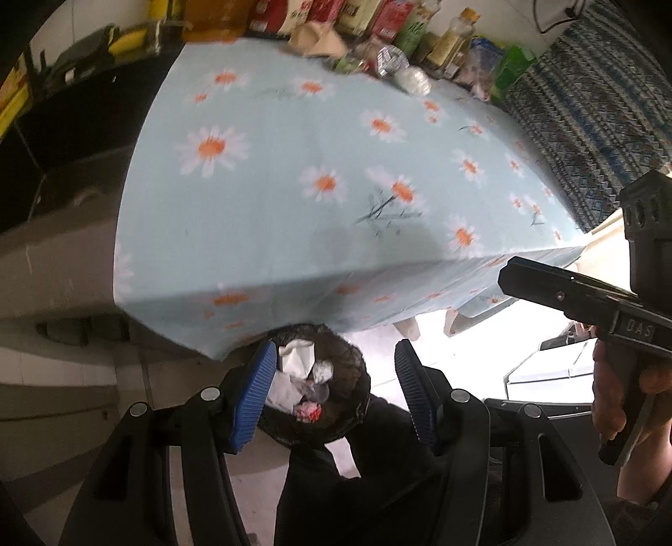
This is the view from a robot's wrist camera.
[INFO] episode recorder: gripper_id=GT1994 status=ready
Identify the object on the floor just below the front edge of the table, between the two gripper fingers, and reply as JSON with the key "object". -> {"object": "trash bin"}
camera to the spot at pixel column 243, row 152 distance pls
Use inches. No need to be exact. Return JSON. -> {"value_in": 7}
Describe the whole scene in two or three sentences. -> A table covered with a light blue, daisy-patterned cloth has bottles, packets and crumpled scraps gathered along its far side. Below its front edge, a dark-lined trash bin holds crumpled white paper and other rubbish. Two gripper fingers with blue pads reach in from the bottom, and a hand holds another black device at the right.
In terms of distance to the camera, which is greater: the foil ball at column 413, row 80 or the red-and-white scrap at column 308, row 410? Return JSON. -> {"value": "red-and-white scrap"}
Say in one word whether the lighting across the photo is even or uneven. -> Uneven
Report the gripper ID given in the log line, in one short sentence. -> The gripper ID is GT1994.
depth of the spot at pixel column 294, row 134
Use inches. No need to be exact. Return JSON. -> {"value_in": 8}
